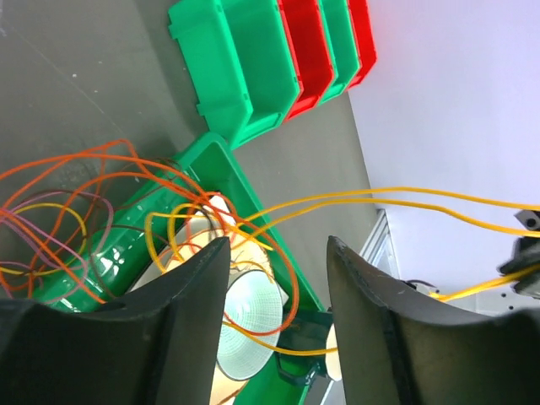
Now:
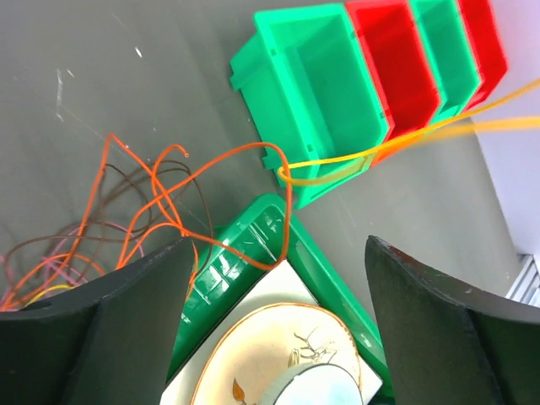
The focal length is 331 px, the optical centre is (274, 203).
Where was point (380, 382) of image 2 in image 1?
[288, 297]
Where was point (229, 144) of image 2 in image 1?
[168, 88]
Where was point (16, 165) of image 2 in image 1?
out of view
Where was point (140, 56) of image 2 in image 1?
out of view
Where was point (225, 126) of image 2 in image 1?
[164, 70]
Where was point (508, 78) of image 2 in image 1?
[376, 68]
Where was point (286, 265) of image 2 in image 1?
[219, 197]
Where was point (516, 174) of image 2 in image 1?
[378, 144]
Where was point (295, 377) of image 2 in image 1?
[237, 278]
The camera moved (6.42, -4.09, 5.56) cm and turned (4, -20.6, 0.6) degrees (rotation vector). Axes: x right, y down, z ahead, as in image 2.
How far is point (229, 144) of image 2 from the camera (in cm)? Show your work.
In image 1: (168, 88)
Lens distortion: small
Without the rotation = (168, 88) rotated by (-4, 20.6, -0.6) degrees = (290, 119)
Shift in x = 290 - 229 = 61 px
Pixels from centre = 290 - 274 = 16 px
Depth = (focal length * move right - pixels from centre * move ahead) / shift = (331 * 6.42 - 16 * 5.56) / 61 = (2125.02 - 88.96) / 61 = 2036.06 / 61 = 33.4 cm
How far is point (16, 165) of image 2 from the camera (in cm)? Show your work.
In image 1: out of view, so can't triangulate
Depth by eye: about 24.4 cm
